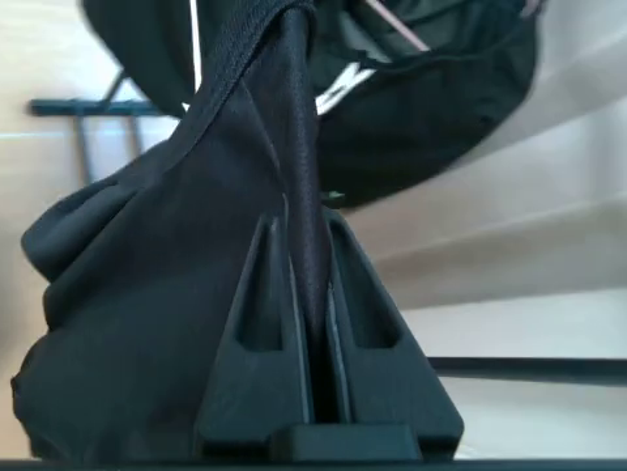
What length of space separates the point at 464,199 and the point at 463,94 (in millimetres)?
188

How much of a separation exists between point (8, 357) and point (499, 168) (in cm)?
112.1

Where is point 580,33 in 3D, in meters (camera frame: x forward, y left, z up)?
(0.489, -0.291, 0.222)

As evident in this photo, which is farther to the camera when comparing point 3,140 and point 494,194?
point 3,140

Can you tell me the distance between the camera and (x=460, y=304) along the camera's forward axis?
0.626 m

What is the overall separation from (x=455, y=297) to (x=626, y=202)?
236 millimetres

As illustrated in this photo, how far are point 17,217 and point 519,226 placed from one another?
1120 mm

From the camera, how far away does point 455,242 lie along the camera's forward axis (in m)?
0.632

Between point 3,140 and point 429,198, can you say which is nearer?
point 429,198

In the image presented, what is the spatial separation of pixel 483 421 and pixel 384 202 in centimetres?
37.6

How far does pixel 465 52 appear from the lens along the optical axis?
0.437 metres

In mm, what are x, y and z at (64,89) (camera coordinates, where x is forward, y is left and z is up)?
(1142, 718, 423)

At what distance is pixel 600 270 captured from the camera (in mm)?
493

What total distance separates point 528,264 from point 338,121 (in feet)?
0.975

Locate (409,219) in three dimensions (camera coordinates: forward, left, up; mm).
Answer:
(700, -154, 26)

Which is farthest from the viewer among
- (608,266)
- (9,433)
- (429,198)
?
(9,433)

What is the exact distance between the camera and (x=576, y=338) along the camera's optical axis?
52.7 centimetres

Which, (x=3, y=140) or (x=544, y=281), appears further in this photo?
(x=3, y=140)

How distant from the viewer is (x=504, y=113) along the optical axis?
0.502 meters

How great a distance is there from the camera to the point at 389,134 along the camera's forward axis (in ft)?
1.814

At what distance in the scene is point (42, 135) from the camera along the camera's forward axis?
42.73 inches

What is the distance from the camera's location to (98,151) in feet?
3.855

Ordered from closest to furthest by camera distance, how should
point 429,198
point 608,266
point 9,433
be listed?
1. point 608,266
2. point 429,198
3. point 9,433
